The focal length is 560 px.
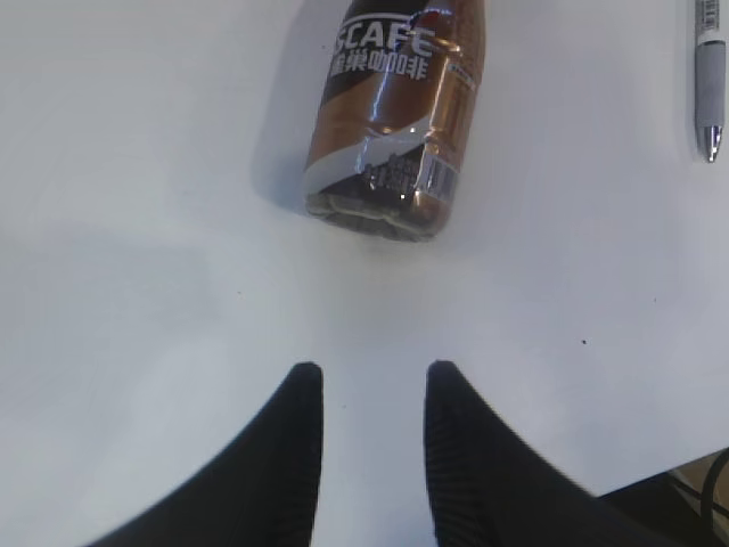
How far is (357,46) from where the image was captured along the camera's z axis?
7.80 inches

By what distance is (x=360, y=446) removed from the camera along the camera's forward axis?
0.804ft

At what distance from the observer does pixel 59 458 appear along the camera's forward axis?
0.229 metres

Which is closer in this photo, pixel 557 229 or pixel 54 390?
pixel 54 390

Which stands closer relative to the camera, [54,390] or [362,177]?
[362,177]

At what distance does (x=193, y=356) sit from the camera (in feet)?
0.777

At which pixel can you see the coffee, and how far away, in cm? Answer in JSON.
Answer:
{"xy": [392, 114], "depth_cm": 18.9}

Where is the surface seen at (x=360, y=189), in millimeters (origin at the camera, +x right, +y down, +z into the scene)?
(-1, -22, 188)

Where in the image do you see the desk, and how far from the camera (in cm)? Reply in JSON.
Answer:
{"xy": [137, 229], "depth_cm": 23.5}

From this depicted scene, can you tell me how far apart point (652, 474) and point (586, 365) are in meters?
0.060

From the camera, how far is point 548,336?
0.258 metres

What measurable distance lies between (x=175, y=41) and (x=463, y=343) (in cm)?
18.0

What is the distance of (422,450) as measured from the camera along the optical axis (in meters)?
0.249

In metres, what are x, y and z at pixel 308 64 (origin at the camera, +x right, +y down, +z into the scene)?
(-0.025, -0.083, 0.246)

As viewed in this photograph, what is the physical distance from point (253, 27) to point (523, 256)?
156 millimetres

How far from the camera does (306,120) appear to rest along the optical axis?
24.5 centimetres

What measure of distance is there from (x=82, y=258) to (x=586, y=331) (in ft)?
0.729

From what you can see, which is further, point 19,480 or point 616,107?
point 616,107

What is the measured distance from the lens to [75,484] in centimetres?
23.0
